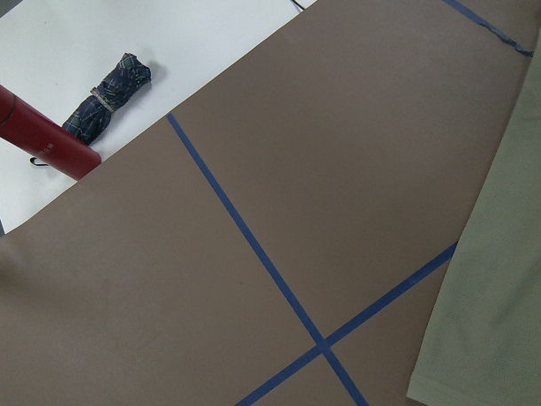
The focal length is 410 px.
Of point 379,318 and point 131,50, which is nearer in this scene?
point 379,318

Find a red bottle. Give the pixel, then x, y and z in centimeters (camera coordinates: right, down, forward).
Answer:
(32, 126), at (-37.5, -12.0, 64.5)

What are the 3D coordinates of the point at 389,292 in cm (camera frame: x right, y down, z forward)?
(12.9, 9.7, 44.3)

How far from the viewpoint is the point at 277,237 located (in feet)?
1.646

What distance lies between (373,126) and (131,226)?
1.153 feet

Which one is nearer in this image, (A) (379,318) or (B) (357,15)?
(A) (379,318)

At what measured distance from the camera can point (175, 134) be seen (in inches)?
23.77

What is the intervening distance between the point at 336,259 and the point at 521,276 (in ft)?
0.612

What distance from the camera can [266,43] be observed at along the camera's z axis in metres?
0.617

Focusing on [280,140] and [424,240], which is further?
[280,140]

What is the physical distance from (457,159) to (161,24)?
2.175 ft

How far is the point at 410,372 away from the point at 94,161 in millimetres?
633

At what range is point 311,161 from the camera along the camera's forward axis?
20.70 inches

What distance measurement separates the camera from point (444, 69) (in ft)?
1.703

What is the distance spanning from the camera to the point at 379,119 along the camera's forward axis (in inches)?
20.46

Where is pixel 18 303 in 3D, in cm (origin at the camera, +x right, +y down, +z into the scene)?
(-35.4, 14.1, 57.5)

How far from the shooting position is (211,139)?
583 millimetres

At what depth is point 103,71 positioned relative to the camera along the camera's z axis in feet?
2.791

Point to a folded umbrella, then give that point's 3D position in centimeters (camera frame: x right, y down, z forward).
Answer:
(107, 100), at (-31.2, -19.7, 78.8)
